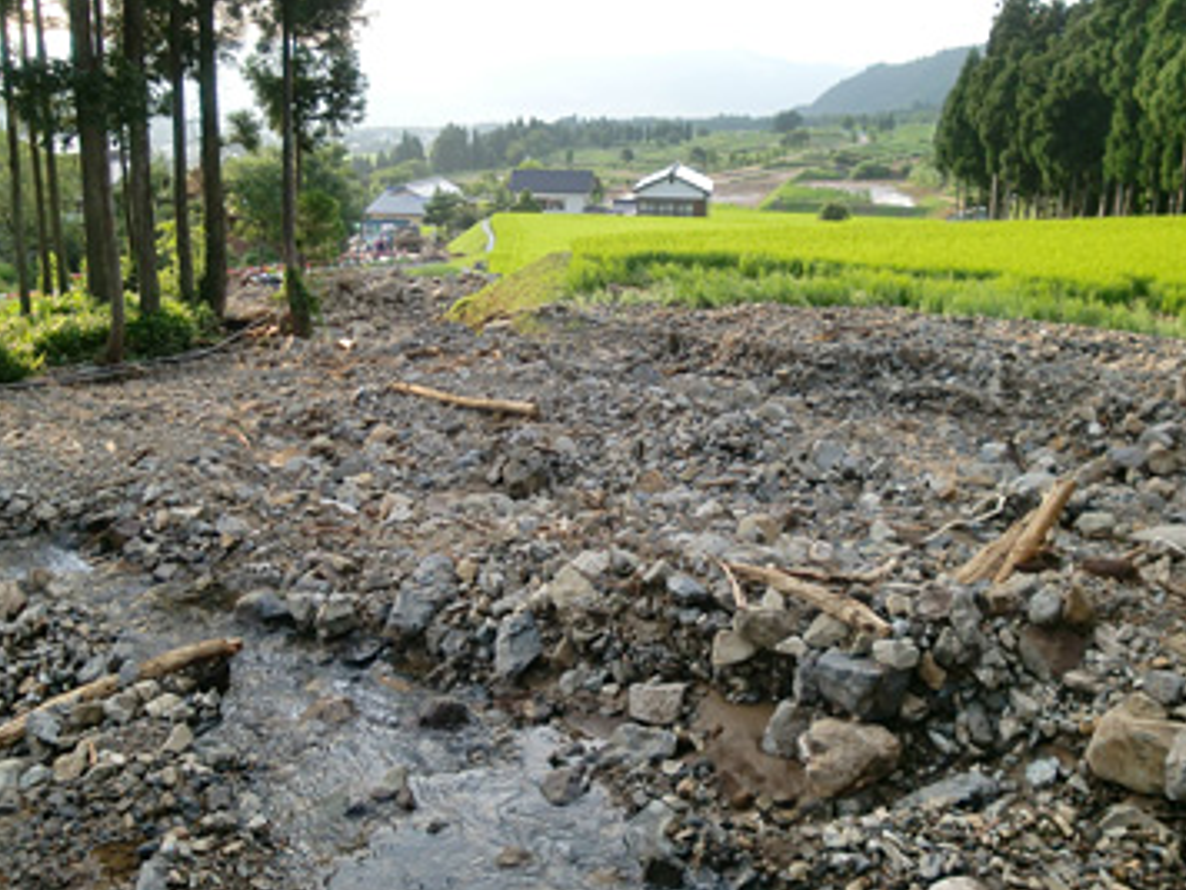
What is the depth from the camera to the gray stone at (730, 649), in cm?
583.6
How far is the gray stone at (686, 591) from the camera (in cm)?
630.1
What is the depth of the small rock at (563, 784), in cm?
524.2
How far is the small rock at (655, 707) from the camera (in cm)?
576.6
